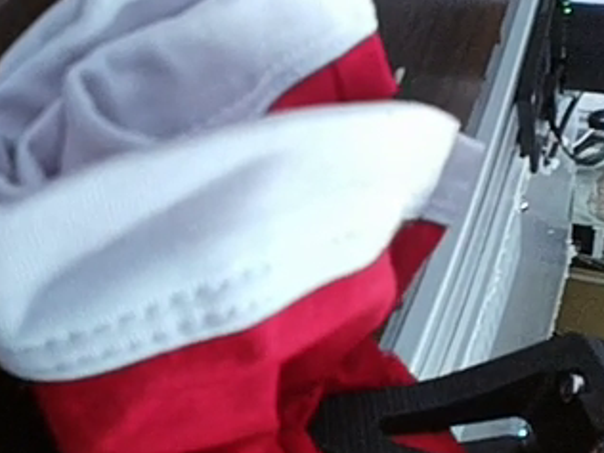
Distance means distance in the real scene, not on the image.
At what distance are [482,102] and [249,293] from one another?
242mm

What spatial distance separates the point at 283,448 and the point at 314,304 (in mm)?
30

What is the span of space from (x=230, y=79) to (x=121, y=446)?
0.156ft

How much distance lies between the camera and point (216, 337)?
0.235 feet

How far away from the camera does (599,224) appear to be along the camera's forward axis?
76.0cm

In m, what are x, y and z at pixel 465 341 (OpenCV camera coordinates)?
(0.080, 0.056, 0.305)

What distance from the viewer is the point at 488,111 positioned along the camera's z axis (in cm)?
29.7

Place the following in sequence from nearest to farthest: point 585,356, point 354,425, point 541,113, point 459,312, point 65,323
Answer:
point 65,323 → point 354,425 → point 585,356 → point 459,312 → point 541,113

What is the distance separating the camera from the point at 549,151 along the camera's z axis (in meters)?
0.43

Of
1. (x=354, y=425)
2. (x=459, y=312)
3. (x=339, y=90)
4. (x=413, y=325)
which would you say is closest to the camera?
(x=339, y=90)

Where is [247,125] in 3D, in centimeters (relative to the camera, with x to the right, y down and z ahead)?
(-0.6, -1.1, 6.9)

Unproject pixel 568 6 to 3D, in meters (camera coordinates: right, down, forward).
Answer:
(0.181, -0.146, 0.392)

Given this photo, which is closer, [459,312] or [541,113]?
[459,312]

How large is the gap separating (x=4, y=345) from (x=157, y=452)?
0.02 meters

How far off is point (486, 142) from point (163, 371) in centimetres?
25.5

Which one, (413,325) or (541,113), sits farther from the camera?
(541,113)

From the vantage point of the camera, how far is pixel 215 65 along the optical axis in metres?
0.08

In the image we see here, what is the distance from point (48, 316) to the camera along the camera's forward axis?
0.06m

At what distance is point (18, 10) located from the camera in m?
0.07

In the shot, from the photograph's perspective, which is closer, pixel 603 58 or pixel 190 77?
pixel 190 77

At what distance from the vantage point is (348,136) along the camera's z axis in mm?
76

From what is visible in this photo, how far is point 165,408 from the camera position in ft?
0.23

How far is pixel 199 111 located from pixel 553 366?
107 millimetres
